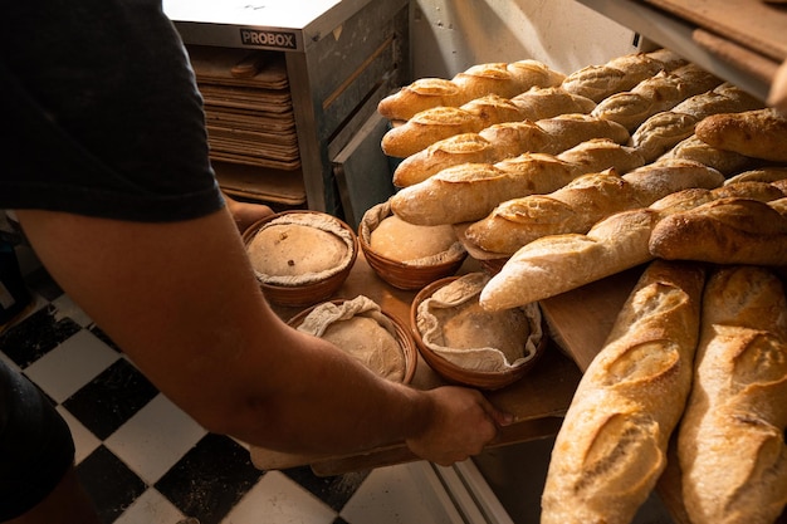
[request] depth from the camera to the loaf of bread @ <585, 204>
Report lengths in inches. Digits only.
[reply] 42.6
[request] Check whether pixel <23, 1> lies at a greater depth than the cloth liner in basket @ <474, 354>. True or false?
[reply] False
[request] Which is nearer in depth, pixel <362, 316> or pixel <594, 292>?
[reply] pixel <594, 292>
